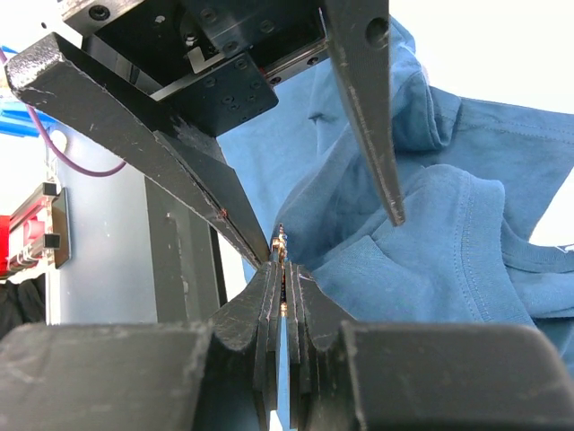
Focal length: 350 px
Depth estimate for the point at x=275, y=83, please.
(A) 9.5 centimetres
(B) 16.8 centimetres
(B) 16.8 centimetres
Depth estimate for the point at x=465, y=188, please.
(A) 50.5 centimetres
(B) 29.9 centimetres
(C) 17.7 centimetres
(C) 17.7 centimetres
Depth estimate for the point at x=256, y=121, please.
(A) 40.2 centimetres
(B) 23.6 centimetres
(A) 40.2 centimetres
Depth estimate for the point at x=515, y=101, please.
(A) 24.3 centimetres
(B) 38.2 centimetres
(A) 24.3 centimetres
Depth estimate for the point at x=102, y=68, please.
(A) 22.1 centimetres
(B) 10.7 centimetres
(B) 10.7 centimetres
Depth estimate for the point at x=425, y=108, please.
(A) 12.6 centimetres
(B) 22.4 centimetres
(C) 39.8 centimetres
(B) 22.4 centimetres
